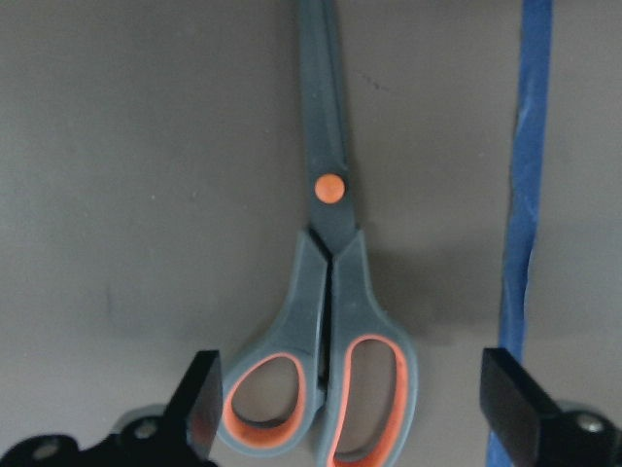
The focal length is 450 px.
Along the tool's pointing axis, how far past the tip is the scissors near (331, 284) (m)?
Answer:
roughly 0.007 m
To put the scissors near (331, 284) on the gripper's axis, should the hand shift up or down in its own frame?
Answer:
up
